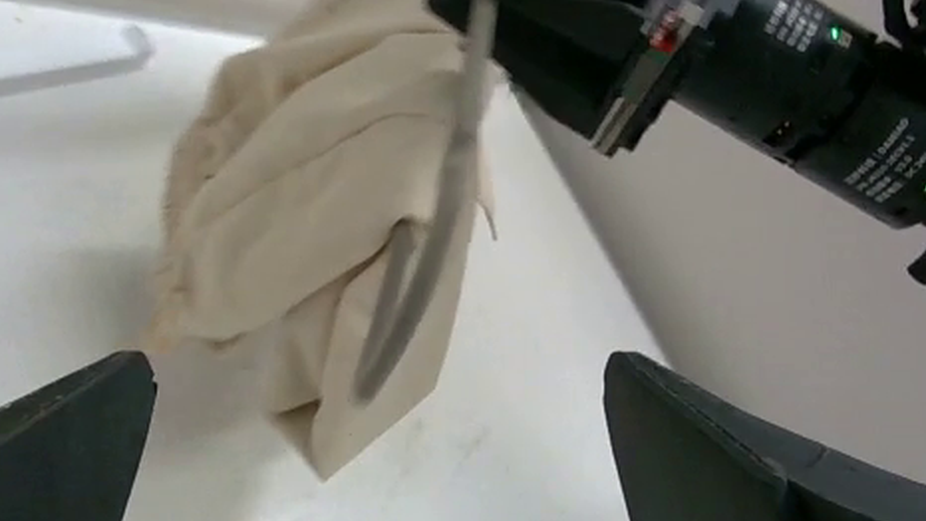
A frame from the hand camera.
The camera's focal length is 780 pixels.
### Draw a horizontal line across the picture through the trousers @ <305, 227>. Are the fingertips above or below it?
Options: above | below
below

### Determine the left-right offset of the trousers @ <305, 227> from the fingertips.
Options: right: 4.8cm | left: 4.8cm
left: 4.8cm

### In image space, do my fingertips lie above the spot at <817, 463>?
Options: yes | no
yes

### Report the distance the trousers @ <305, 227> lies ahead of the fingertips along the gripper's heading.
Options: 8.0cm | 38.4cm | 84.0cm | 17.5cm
17.5cm

